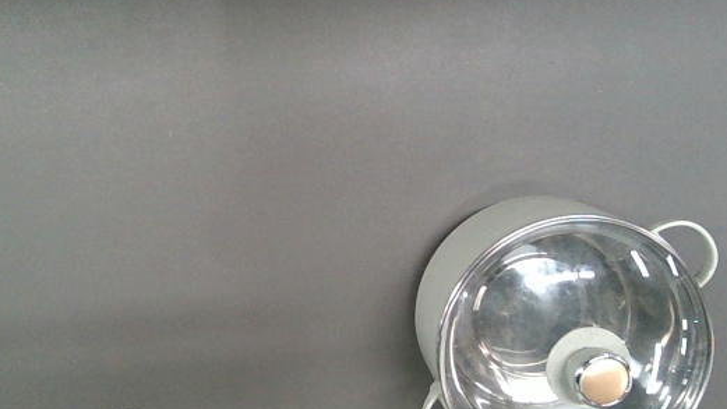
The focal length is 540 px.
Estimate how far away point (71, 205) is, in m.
0.581
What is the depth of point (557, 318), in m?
0.552
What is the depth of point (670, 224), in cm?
52.7
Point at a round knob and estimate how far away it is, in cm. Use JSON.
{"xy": [604, 377], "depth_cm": 41.9}
